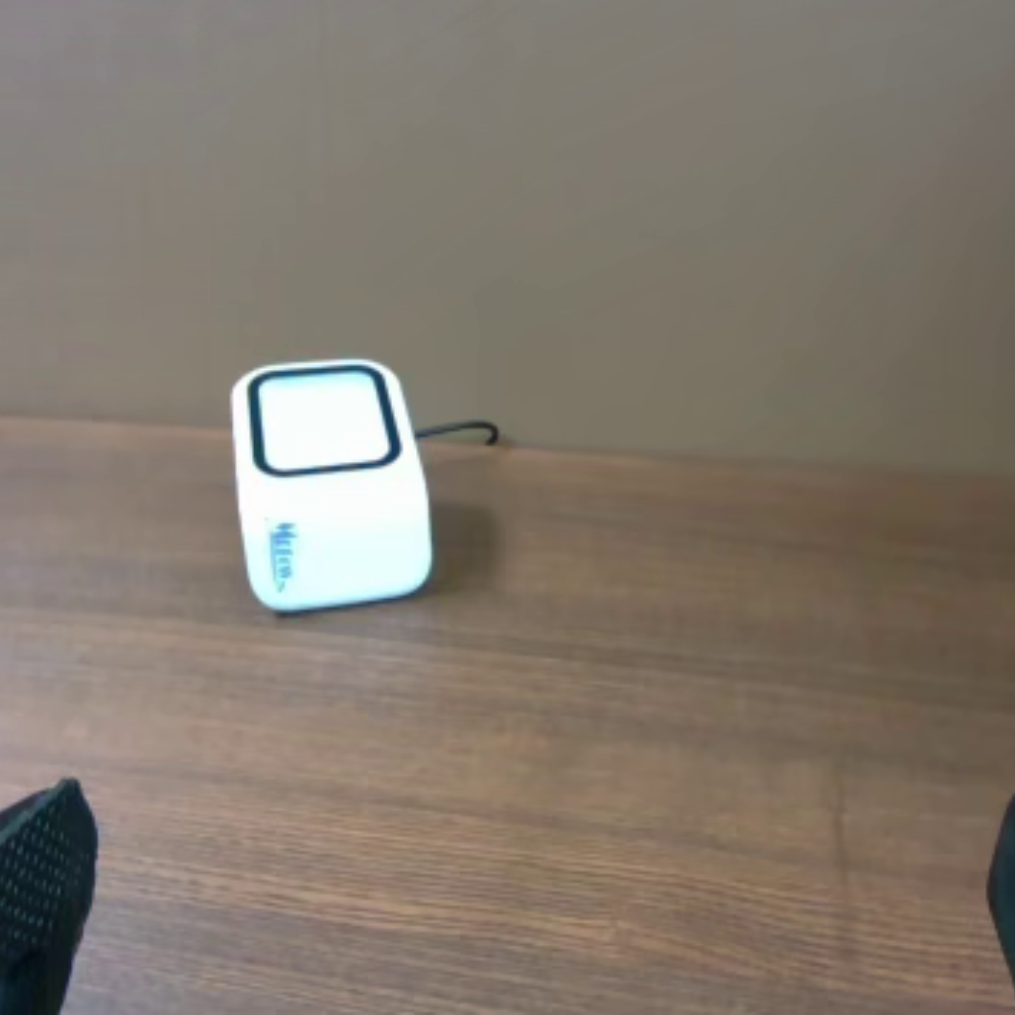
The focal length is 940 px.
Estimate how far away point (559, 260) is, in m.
0.576
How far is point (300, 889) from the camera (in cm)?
31.0
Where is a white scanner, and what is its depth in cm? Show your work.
Position in the image: (326, 444)
Opposite edges: (240, 493), (420, 473)
Size in the image = sqrt((420 - 240)^2 + (493 - 473)^2) = 181 px
True size ≈ 8.6 cm
Depth = focal length * true size / size in the image = 940 * 8.6 / 181 = 44.7 cm
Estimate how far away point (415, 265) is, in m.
0.591
